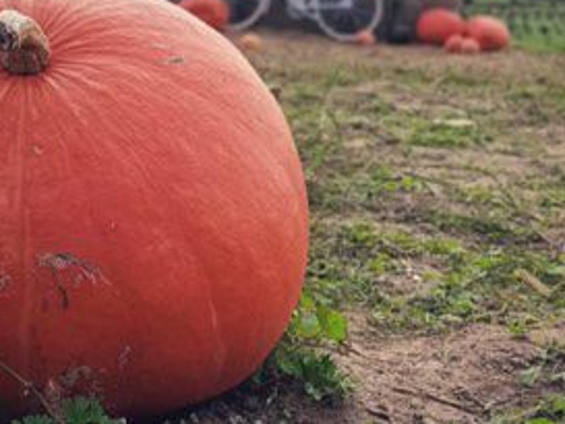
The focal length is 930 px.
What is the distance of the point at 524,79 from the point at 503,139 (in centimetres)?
322

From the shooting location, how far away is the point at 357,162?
516cm

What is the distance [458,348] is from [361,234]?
1072 mm

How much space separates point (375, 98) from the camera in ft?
24.8

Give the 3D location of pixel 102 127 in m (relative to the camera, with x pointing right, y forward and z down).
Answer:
(-0.39, 2.07, -0.19)

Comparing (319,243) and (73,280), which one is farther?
(319,243)

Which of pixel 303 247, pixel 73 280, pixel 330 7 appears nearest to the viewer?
pixel 73 280

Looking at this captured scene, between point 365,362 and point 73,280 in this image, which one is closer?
point 73,280

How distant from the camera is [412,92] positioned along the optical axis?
26.7ft

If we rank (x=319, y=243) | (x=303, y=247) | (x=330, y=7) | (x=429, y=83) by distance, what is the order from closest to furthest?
(x=303, y=247)
(x=319, y=243)
(x=429, y=83)
(x=330, y=7)

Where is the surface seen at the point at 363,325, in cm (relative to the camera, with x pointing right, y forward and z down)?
(26, 299, 36)

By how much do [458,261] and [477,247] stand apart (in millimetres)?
253

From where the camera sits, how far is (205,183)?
6.86ft

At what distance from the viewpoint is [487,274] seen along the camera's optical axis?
3.45 meters

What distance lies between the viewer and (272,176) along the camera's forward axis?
2245mm

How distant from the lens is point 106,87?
2140 millimetres

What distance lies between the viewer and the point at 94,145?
2.03 metres

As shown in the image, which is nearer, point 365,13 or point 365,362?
point 365,362

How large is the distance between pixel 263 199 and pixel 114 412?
569 mm

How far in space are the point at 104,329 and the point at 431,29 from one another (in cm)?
1245

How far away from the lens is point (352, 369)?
2.64 metres

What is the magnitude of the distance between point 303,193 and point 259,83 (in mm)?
316

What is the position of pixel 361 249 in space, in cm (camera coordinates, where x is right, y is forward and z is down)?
(32, 372, 15)
